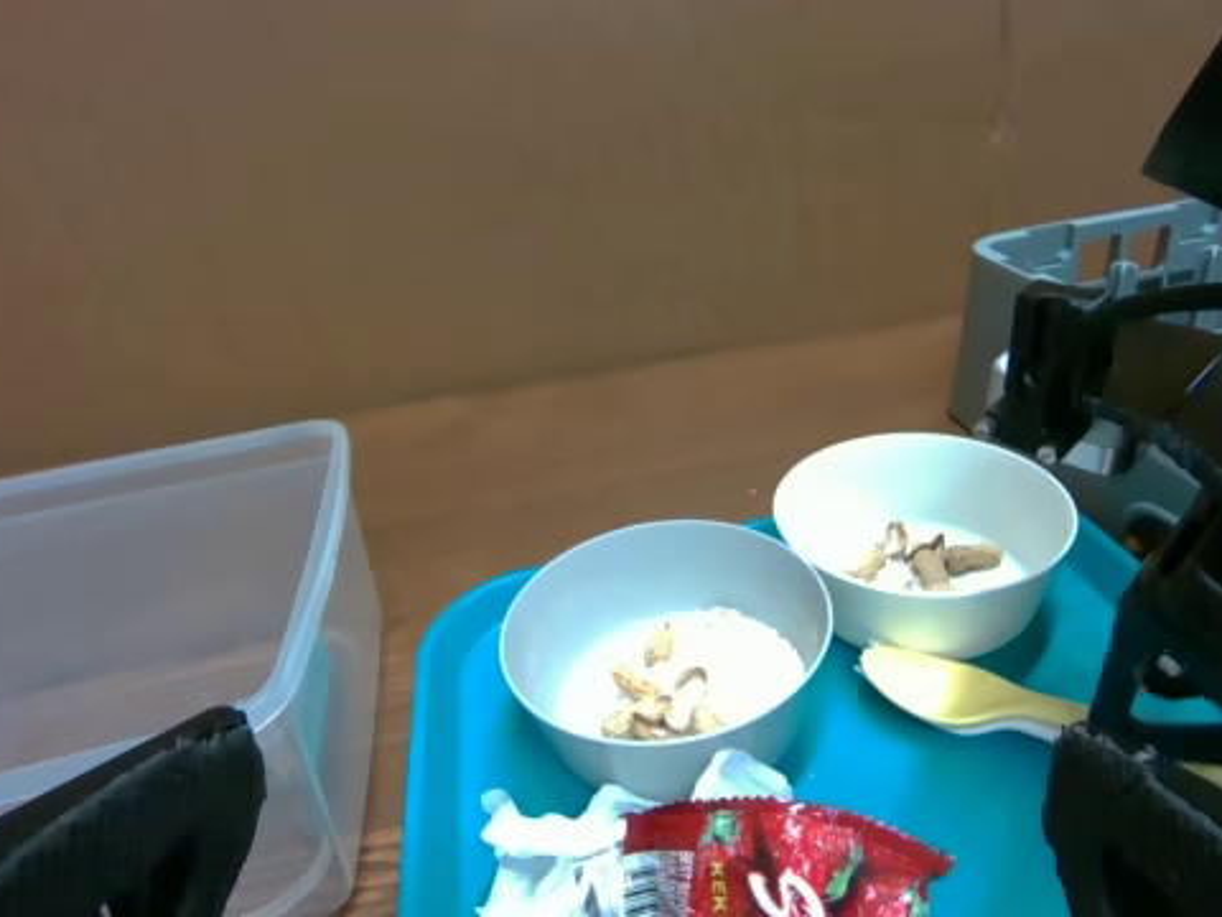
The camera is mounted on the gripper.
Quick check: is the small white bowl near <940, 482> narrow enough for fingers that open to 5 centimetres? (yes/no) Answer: no
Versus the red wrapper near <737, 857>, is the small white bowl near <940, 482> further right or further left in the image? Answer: right
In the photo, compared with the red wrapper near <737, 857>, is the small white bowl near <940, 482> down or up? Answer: up
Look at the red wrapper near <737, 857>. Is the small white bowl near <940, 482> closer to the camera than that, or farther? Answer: farther
